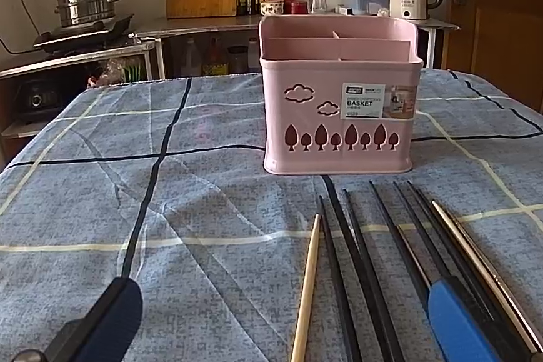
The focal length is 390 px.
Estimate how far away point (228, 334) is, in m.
0.20
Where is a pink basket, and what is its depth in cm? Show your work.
Location: (339, 100)
Endpoints: (264, 95), (416, 93)
Span in pixels = √((416 − 264)² + (95 − 93)²) = 152 px
Actual span ≈ 13.7 cm
Depth = focal length × actual span / span in pixels = 390 × 13.7 / 152 = 35.2 cm
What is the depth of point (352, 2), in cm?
145.9
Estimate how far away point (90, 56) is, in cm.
114.1
